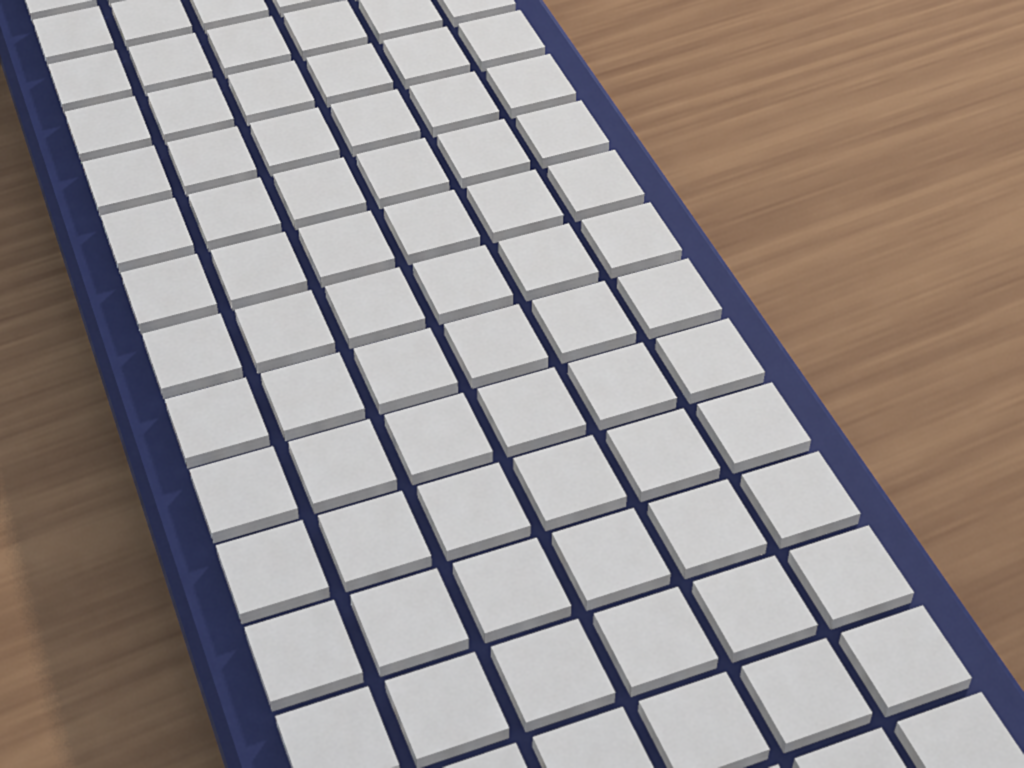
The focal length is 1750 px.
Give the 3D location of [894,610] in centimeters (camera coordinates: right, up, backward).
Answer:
(6.7, -4.0, -30.7)

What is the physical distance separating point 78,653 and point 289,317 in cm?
7.9

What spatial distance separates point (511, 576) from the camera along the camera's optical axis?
308 millimetres

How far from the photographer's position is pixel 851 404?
0.36 m

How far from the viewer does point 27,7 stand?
428 mm

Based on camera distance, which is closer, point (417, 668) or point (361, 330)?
point (417, 668)

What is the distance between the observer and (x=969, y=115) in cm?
42.5

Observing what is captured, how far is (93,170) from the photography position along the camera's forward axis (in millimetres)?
382

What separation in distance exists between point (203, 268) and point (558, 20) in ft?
0.44

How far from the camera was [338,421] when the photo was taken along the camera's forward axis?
0.34 meters

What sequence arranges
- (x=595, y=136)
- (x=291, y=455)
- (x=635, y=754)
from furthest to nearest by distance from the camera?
1. (x=595, y=136)
2. (x=291, y=455)
3. (x=635, y=754)

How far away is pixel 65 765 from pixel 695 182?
0.20 metres

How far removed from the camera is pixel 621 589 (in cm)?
30.6

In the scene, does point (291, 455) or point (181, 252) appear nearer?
point (291, 455)

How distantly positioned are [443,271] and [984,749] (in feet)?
0.47

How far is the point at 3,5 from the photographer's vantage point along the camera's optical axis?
16.92 inches

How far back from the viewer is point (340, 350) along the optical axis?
349 mm

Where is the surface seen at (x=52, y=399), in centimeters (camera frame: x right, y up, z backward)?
(-9.4, -0.3, -35.9)

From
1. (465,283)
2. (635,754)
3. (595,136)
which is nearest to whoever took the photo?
(635,754)

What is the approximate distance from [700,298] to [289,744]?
12.8cm

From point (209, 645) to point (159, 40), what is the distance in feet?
0.57

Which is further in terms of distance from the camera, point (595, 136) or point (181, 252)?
point (595, 136)

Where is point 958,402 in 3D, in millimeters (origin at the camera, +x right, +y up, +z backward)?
(92, -4, -360)
